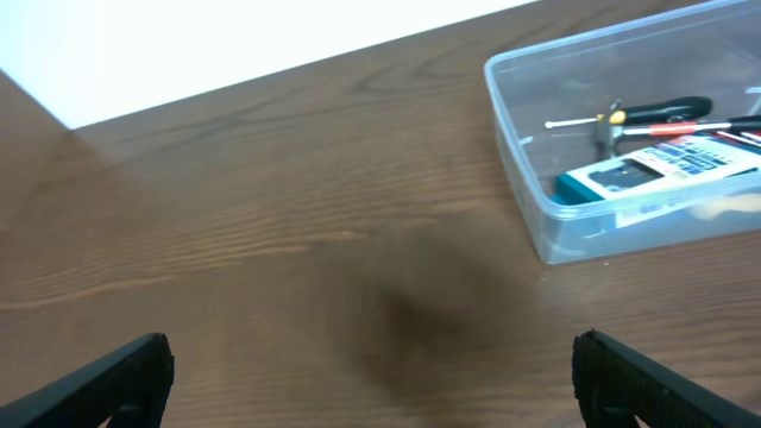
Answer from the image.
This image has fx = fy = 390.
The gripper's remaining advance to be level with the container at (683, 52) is 33.1 cm.
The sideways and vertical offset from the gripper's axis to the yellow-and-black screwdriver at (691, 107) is 29.6 cm right and 0.3 cm up.
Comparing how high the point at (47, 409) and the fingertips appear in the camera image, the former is lower.
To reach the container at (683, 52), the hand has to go right.
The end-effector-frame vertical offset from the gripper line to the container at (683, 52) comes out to 5.0 cm up.
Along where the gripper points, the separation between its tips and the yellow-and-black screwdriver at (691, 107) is 30.5 cm.
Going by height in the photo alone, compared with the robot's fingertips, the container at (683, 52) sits higher.
